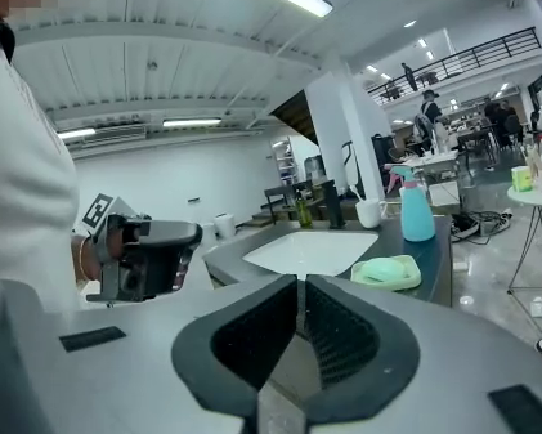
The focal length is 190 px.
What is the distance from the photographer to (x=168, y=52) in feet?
5.72

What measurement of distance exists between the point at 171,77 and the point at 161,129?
1.91 meters

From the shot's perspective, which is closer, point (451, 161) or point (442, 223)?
point (442, 223)

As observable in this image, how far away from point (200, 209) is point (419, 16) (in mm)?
5525

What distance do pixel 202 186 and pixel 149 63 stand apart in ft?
10.10

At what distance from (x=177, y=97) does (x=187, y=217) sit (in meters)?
2.69

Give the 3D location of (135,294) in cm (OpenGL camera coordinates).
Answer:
(-17.6, -10.5, -23.2)

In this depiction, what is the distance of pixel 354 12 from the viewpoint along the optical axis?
4.677ft

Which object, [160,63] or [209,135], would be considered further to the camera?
[209,135]

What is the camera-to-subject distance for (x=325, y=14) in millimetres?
1238

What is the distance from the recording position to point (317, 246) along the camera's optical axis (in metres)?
0.61

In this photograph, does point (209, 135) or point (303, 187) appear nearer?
point (303, 187)

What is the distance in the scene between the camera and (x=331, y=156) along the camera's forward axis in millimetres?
3289

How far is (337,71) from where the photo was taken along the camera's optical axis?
7.476 ft

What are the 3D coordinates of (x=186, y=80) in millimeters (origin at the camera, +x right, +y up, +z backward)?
(-1401, 2042, -2471)

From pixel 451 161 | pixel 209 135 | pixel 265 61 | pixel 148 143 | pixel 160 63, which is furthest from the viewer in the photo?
pixel 209 135

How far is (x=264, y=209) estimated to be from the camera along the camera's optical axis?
17.879ft

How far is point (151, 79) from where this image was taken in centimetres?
217.6

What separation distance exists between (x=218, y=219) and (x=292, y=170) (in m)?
2.37

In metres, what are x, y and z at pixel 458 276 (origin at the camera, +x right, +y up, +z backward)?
(1.305, -0.496, -1.015)

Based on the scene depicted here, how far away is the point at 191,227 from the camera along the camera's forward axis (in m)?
0.24

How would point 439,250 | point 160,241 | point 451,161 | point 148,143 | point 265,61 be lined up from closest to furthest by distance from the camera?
1. point 160,241
2. point 439,250
3. point 451,161
4. point 265,61
5. point 148,143

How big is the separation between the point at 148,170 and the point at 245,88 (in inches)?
111.76
